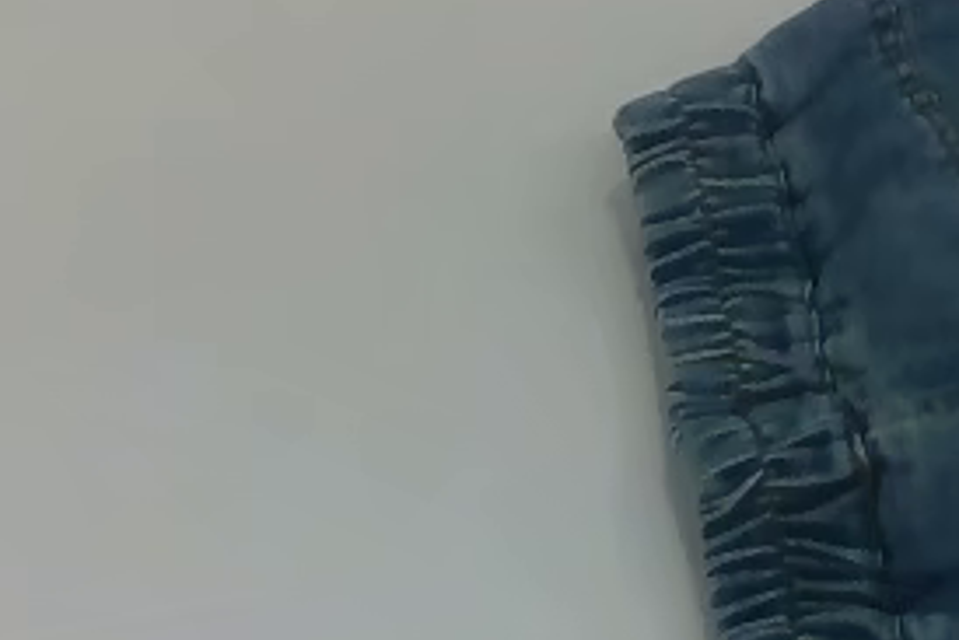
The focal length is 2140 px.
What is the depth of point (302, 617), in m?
0.519
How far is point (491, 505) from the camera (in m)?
0.537
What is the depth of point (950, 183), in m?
0.580
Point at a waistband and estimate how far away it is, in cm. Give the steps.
Position in the image: (789, 550)
Endpoints: (694, 494), (866, 462)
Apparent size = sqrt((866 - 694)^2 + (494 - 462)^2) = 175 px
Actual size: about 4.3 cm
Distance from the camera = focal length * actual size / apparent size = 2140 * 4.3 / 175 = 52.6 cm
